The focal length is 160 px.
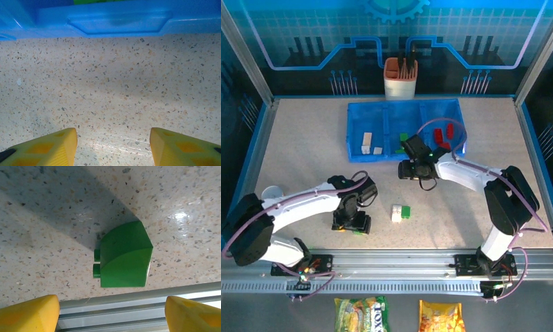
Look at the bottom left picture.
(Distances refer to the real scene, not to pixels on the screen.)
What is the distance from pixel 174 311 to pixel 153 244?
0.05m

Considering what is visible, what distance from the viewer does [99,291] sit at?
0.484 ft

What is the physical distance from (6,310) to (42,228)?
0.06 meters

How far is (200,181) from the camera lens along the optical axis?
0.09 meters

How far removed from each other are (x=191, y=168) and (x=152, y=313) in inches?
5.67

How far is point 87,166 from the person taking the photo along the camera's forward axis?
85mm

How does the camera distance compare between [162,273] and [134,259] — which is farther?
[162,273]

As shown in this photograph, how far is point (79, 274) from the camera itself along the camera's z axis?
13.4cm

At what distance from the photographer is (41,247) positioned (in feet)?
0.38

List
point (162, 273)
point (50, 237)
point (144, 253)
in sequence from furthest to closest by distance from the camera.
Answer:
point (162, 273) → point (50, 237) → point (144, 253)

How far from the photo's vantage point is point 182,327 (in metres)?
0.07

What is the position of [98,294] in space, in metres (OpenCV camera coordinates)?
(-0.012, 0.044, 0.150)

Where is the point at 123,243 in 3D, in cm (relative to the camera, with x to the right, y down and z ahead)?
(0.8, -0.3, 9.2)

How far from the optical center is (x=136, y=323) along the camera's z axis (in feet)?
0.60

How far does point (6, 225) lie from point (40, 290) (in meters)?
0.07

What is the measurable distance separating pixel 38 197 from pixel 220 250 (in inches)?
5.54

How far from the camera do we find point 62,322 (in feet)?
0.58

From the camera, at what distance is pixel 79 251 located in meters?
0.12

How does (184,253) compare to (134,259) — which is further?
(184,253)

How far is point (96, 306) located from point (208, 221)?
0.12 meters

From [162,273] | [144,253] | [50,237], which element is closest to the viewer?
[144,253]

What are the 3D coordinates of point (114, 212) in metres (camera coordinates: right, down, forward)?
(0.003, -0.024, 0.102)

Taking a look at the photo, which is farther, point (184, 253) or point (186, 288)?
point (186, 288)
